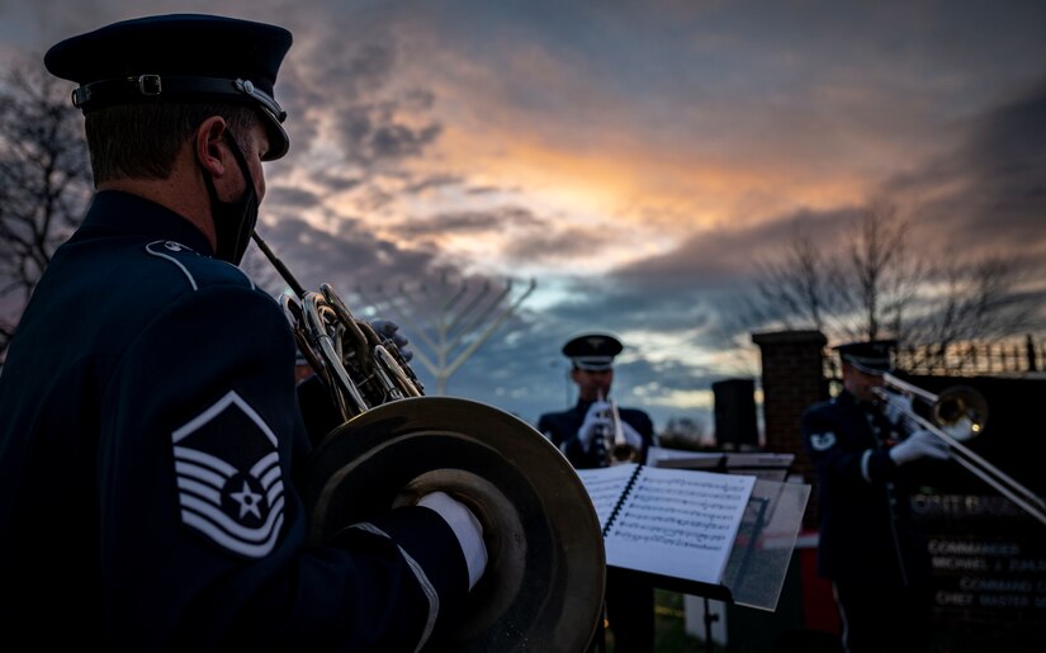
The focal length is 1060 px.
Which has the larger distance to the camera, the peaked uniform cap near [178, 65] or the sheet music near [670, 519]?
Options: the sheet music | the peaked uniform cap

the sheet music

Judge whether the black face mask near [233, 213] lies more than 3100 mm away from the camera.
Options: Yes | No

No

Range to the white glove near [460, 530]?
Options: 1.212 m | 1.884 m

1.212 m

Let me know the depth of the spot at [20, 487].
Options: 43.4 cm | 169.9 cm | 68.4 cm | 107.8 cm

107.8 cm

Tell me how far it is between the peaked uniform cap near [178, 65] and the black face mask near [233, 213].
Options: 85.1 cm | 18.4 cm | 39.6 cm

18.4 cm

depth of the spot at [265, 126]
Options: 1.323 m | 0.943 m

1.323 m

